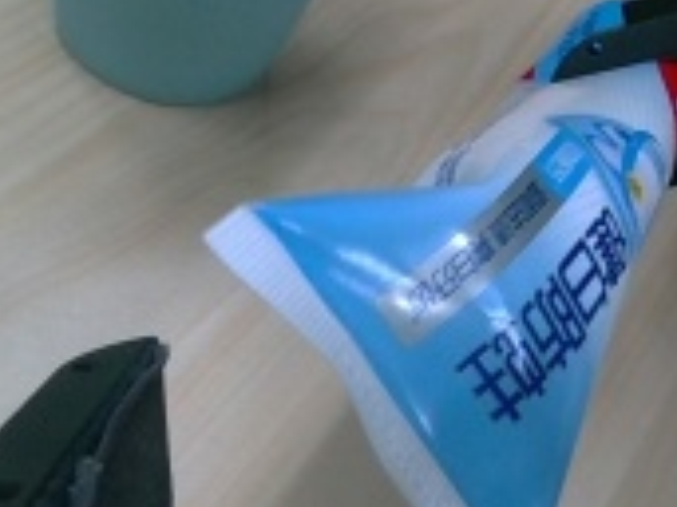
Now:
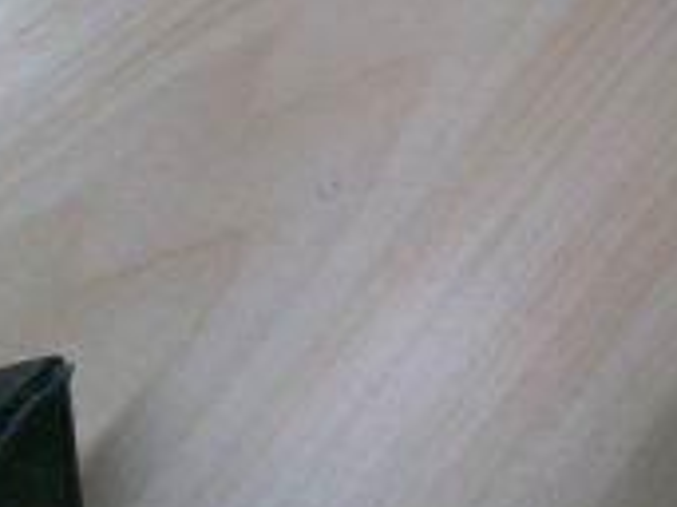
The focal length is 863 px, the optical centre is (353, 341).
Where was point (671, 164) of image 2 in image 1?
[227, 483]
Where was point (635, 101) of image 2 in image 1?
[215, 437]
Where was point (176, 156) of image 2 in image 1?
out of view
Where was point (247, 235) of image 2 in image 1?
out of view
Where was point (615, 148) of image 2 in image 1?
[197, 470]
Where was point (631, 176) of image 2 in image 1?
[203, 490]
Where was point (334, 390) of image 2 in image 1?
out of view
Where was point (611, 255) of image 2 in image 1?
out of view
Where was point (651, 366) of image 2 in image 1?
out of view
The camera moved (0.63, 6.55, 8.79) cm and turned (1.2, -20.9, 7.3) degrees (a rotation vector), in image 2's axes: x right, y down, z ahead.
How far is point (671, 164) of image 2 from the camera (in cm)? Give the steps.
Match in image 1: (227, 483)
Lens distortion: small
With the camera's turn undone = (227, 483) rotated by (-1.2, 20.9, -7.3) degrees = (566, 499)
Disparity in y = 499 - 164 = 335 px
Pixels from centre = 499 - 341 = 158 px
Depth = (focal length * move down - pixels from centre * move ahead) / disparity = (863 * 6.55 - 158 * 8.79) / 335 = (5652.65 - 1388.82) / 335 = 4263.83 / 335 = 12.7 cm
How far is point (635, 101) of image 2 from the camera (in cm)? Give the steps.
Match in image 1: (215, 437)
Lens distortion: small
With the camera's turn undone = (215, 437) rotated by (-1.2, 20.9, -7.3) degrees = (548, 453)
Disparity in y = 453 - 101 = 352 px
Pixels from centre = 453 - 341 = 112 px
Depth = (focal length * move down - pixels from centre * move ahead) / disparity = (863 * 6.55 - 112 * 8.79) / 352 = (5652.65 - 984.48) / 352 = 4668.17 / 352 = 13.3 cm
